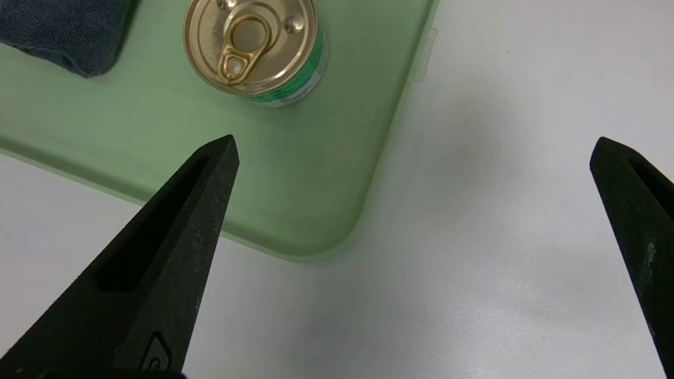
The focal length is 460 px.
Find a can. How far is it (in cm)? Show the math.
Position in the image: (257, 40)
Edges: (189, 58), (317, 15)
Size in pixels = sqrt((317 - 189)**2 + (58 - 15)**2) = 135 px
Actual size ~ 6.4 cm
Distance from the camera = focal length * actual size / size in pixels = 460 * 6.4 / 135 = 21.8 cm
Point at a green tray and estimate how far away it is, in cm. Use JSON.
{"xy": [111, 128], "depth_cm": 25.9}
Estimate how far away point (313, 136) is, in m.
0.246
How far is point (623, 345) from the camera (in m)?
0.221
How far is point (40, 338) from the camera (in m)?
0.065
